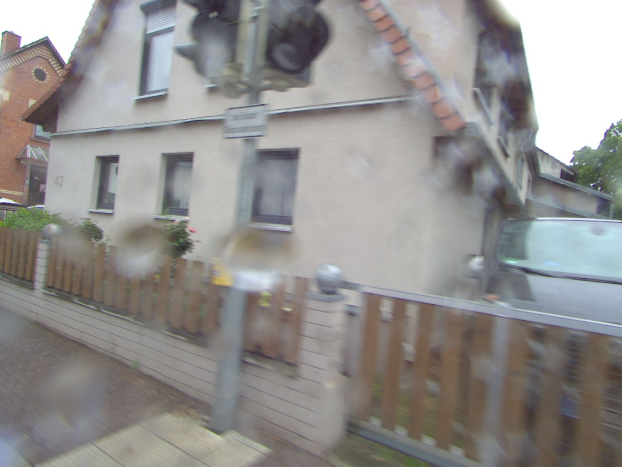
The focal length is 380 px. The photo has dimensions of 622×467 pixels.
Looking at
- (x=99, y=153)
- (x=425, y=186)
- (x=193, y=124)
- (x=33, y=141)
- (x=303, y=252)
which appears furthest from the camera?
(x=33, y=141)

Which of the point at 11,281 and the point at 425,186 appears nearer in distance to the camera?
the point at 425,186

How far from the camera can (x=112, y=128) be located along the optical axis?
7346 mm

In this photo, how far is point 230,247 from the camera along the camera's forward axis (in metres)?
5.39

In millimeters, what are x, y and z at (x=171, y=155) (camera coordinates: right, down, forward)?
(-2235, -1191, 6333)

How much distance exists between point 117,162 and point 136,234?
155cm

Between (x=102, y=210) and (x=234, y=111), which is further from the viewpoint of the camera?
(x=102, y=210)

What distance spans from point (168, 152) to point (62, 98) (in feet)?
12.3

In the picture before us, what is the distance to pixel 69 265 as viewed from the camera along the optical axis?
4386mm

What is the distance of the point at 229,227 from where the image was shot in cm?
544

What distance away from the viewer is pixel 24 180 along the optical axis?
71.2 ft

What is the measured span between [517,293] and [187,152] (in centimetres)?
514

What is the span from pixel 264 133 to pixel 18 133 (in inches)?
951

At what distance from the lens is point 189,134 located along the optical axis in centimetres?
600

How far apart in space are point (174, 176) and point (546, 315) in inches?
228

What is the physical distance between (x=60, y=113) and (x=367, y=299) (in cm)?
786

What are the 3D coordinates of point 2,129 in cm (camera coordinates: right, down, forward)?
(-1580, -511, 2082)

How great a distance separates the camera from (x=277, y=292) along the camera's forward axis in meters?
4.85

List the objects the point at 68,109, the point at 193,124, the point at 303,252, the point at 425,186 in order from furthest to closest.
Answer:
the point at 68,109 → the point at 193,124 → the point at 303,252 → the point at 425,186

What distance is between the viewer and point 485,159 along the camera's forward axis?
433cm

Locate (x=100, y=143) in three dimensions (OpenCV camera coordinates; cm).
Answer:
(-386, -159, 737)

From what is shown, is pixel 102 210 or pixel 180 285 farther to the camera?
pixel 102 210

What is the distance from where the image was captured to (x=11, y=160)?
69.5 feet
